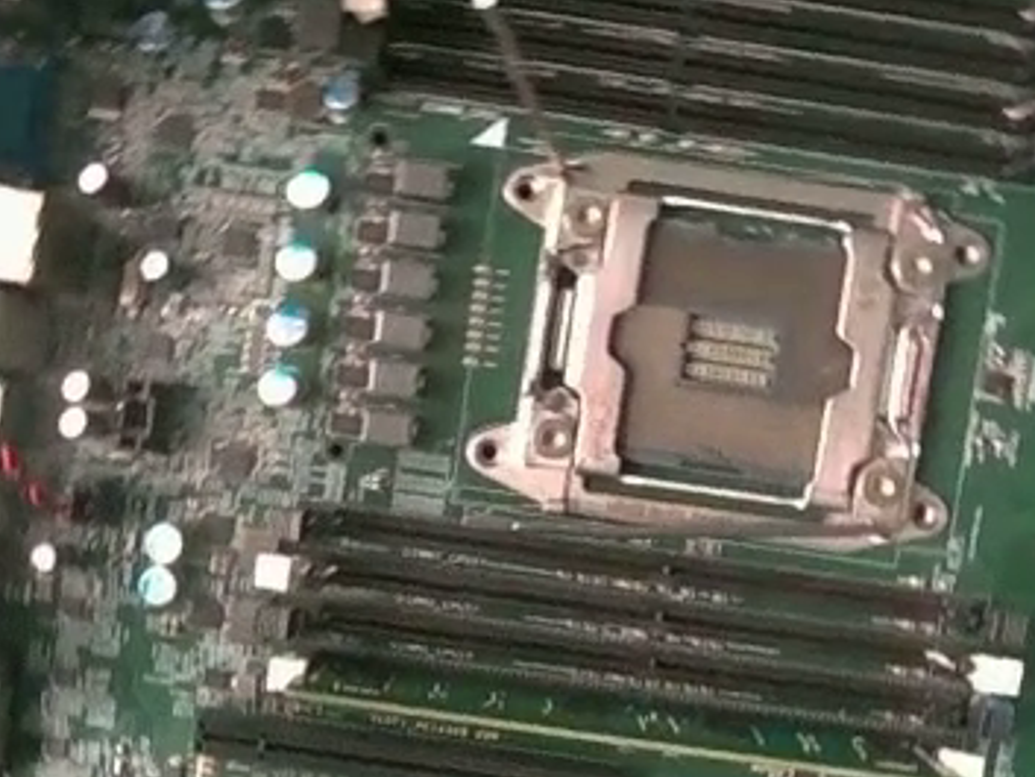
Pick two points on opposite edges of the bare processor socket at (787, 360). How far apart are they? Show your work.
Real size ≈ 8.4 cm
Edge pixels: (531, 326), (929, 379)
Size in the image = √((929 - 531)² + (379 - 326)²) = 402 px
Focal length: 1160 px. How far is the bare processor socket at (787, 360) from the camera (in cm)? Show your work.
Depth = focal length × real size / size in the image = 1160 × 8.4 / 402 = 24.2 cm
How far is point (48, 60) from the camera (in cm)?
24.2
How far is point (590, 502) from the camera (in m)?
0.246
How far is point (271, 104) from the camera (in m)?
0.243
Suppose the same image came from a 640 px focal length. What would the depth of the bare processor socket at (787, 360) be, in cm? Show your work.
Depth = focal length × real size / size in the image = 640 × 8.4 / 402 = 13.4 cm
